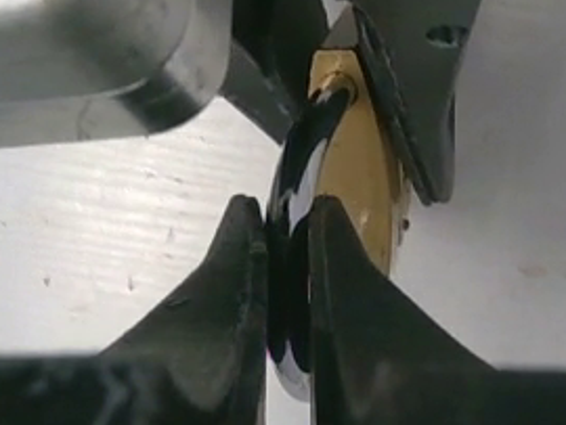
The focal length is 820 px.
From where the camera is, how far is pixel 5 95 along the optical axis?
61mm

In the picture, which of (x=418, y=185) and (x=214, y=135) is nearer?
(x=418, y=185)

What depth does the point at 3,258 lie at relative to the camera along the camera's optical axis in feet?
0.88

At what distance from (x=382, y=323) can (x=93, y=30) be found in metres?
0.05

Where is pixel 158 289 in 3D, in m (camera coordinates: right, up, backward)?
(-0.038, -0.023, -0.257)

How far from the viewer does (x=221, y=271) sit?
0.10 m

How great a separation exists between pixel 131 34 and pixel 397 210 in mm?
131

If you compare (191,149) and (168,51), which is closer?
(168,51)

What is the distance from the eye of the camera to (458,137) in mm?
227

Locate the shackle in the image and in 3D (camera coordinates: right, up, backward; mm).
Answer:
(305,170), at (4, 7, -135)

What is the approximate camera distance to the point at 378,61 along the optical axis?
148 mm

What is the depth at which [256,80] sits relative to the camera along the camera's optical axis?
15.4 centimetres

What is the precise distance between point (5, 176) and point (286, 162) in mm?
155

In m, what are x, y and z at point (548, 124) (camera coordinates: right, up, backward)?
(0.073, 0.024, -0.221)

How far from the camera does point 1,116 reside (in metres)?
0.07

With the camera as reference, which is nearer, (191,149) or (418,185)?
(418,185)

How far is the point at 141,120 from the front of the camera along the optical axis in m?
0.07

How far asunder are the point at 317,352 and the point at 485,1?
162mm
